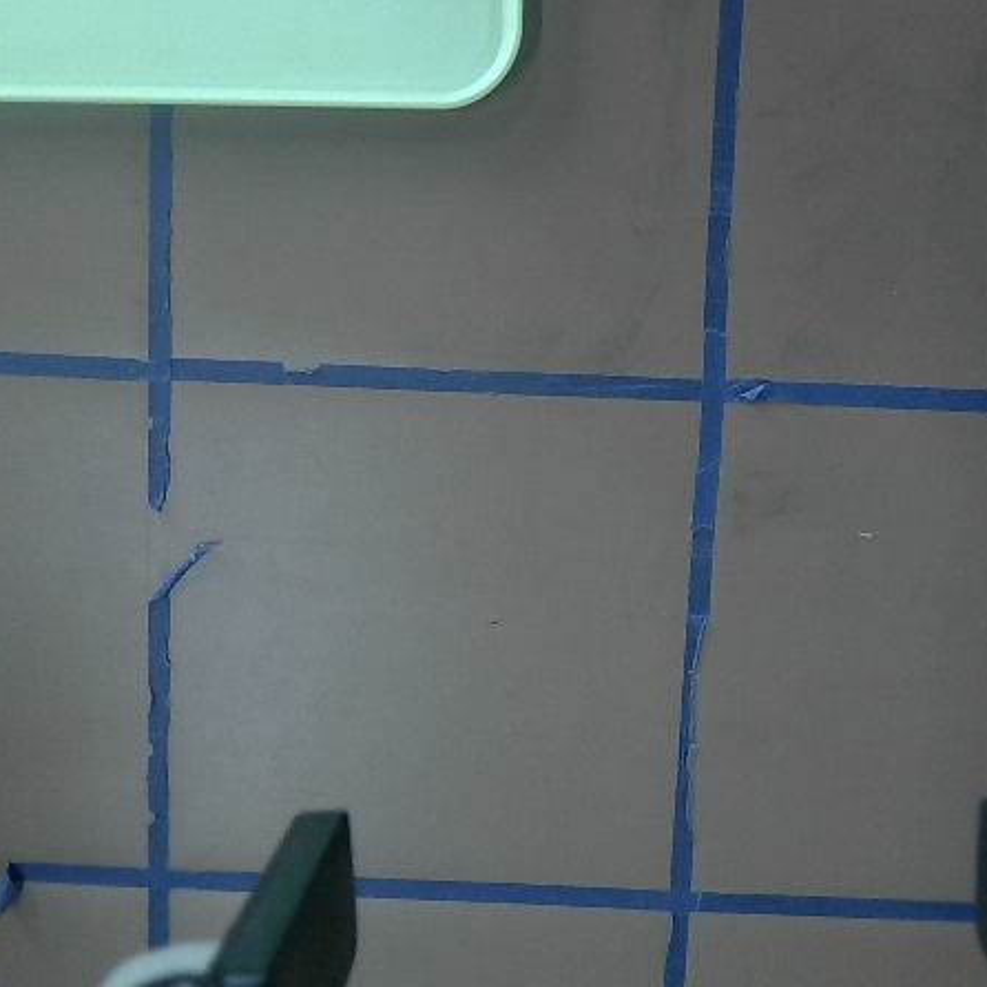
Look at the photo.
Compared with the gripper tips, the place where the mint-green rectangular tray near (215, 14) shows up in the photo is higher.
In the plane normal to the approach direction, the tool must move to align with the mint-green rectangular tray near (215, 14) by 17 centimetres left and 22 centimetres up.
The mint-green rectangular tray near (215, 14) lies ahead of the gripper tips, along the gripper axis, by 30 centimetres.
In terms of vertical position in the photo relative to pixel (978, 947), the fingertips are further up.
